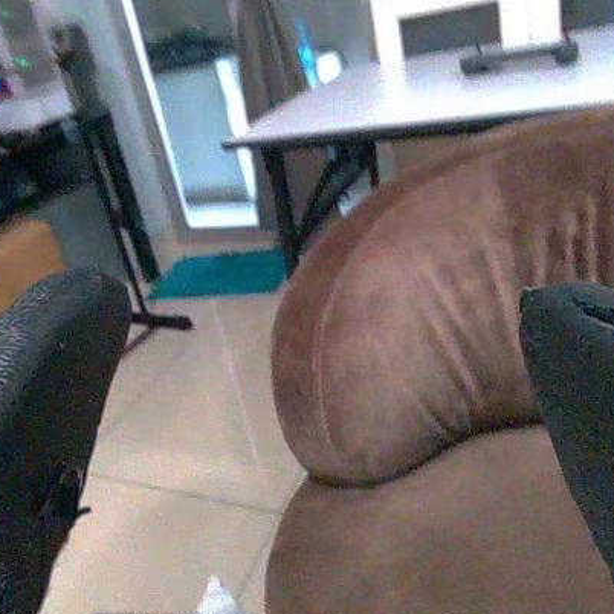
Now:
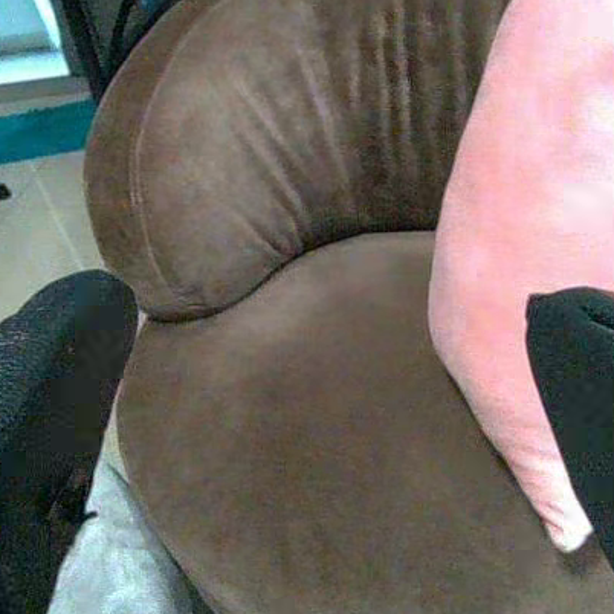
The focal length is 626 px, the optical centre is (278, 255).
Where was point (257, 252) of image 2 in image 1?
[425, 429]
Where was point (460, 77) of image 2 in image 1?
out of view
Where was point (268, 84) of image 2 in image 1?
[452, 270]
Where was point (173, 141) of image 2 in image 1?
[357, 313]
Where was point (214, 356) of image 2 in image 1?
[371, 531]
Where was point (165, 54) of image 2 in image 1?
[360, 234]
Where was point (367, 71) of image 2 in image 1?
[554, 265]
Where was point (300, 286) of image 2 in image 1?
[466, 471]
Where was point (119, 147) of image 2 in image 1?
[308, 313]
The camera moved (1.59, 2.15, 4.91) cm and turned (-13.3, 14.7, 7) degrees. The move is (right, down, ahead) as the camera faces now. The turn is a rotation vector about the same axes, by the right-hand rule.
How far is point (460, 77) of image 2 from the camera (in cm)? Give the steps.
In image 1: out of view, so can't triangulate
Estimated depth: about 70.7 cm
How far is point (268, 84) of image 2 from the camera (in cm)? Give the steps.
In image 1: (452, 270)
Lens distortion: small
Without the rotation = (452, 270) rotated by (13.3, -14.7, -7) degrees = (281, 113)
Disparity in y = 113 - 84 = 29 px
Pixels from centre = 113 - 255 = -142 px
Depth = (focal length * move down - pixels from centre * move ahead) / disparity = (626 * 2.15 - (-142) * 4.91) / 29 = (1345.9 - (-697.22)) / 29 = 2043.12 / 29 = 70.5 cm
